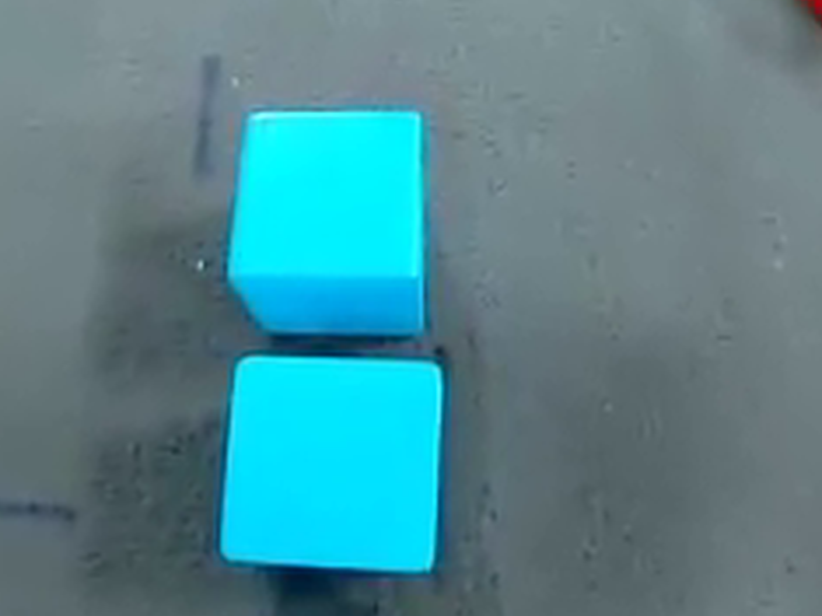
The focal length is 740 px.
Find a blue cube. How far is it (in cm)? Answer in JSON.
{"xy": [327, 239], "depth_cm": 11.1}
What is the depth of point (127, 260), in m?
0.15
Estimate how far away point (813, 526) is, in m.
0.12
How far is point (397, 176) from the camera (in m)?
0.11
